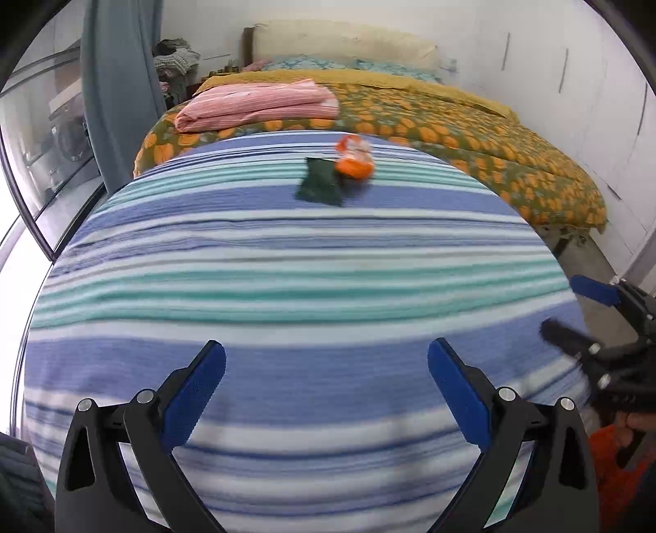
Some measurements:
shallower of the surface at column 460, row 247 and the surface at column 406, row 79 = surface at column 460, row 247
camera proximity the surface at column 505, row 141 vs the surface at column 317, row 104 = surface at column 317, row 104
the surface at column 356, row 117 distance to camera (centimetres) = 45.3
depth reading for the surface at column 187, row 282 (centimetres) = 18.3
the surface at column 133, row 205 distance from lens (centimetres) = 25.7
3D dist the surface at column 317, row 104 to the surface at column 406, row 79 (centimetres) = 97.3
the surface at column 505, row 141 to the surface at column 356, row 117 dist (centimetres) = 52.3
